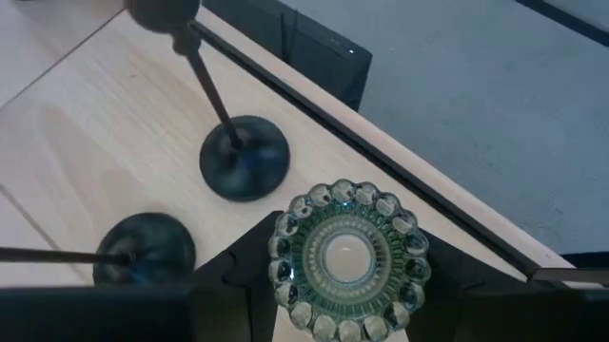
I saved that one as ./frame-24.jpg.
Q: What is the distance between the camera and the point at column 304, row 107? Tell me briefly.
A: The point at column 304, row 107 sits about 25.5 centimetres away.
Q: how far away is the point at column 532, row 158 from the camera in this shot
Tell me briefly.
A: Approximately 115.1 centimetres.
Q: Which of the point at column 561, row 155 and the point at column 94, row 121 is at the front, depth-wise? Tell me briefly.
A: Closer: the point at column 94, row 121
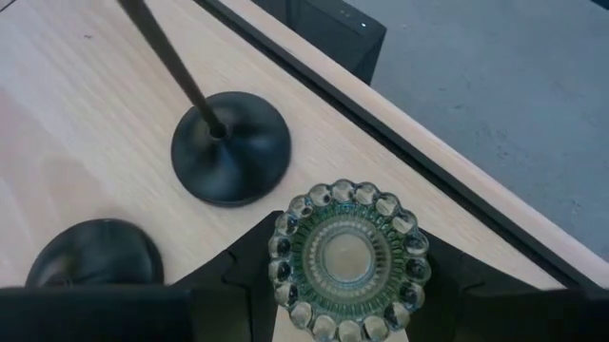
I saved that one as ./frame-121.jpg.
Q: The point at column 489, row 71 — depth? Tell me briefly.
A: 116.8 centimetres.
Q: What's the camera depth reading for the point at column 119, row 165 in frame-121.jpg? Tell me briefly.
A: Approximately 18.5 centimetres.
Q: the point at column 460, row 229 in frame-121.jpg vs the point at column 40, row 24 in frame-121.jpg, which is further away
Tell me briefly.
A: The point at column 40, row 24 in frame-121.jpg, it's more distant.
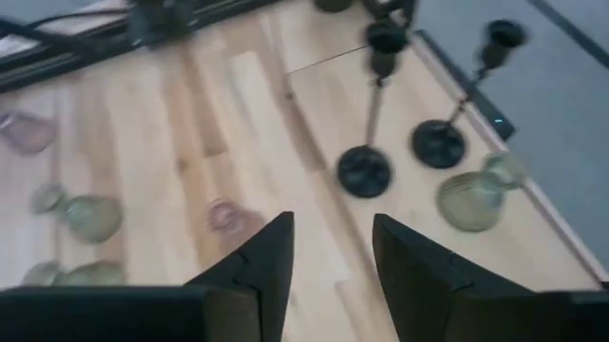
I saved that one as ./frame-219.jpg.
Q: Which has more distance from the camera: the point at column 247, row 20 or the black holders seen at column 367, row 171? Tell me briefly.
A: the point at column 247, row 20
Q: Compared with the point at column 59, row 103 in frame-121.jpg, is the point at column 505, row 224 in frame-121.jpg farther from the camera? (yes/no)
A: no
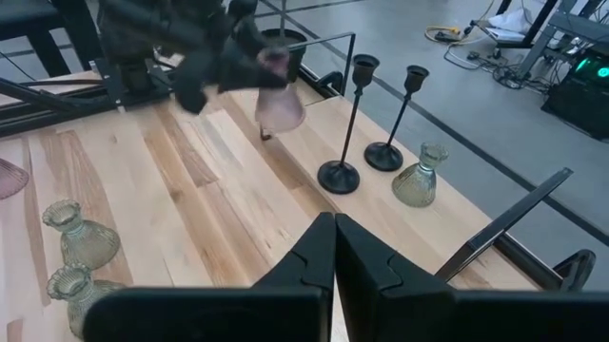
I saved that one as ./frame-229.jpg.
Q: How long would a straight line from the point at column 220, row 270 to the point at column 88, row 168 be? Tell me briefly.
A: Around 31.9 centimetres, point to point.
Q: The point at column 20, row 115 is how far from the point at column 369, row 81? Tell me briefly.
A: Best guess: 67.1 centimetres.
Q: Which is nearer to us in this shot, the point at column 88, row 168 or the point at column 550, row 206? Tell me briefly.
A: The point at column 88, row 168.
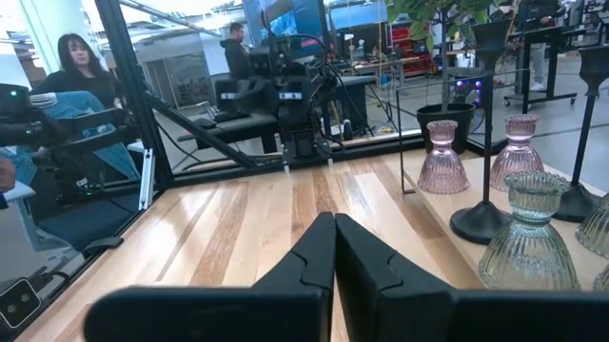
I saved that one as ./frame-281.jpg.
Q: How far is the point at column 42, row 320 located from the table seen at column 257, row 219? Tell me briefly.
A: approx 31.0 centimetres
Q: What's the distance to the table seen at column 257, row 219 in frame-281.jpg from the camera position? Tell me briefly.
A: It's roughly 54.8 centimetres from the lens.
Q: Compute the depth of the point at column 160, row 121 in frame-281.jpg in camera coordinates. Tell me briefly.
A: The depth is 74.2 centimetres.
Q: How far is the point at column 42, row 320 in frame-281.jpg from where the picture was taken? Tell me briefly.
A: That's 37.7 centimetres.
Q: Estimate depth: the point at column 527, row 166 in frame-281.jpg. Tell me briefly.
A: It's roughly 39.6 centimetres from the lens.
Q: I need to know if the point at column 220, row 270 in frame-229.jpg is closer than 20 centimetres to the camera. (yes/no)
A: no
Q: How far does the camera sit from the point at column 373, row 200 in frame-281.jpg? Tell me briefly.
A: Estimated at 54.8 centimetres.
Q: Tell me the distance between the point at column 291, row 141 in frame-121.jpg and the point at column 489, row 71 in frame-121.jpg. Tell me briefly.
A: Straight line: 127.2 centimetres.
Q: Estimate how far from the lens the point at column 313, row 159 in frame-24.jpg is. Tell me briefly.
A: Around 23.8 centimetres.
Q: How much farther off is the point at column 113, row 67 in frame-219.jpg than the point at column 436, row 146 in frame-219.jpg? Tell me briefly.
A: Looks like 19.8 centimetres.
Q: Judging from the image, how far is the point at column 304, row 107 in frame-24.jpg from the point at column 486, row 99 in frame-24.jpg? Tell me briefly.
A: Roughly 125.4 centimetres in a straight line.
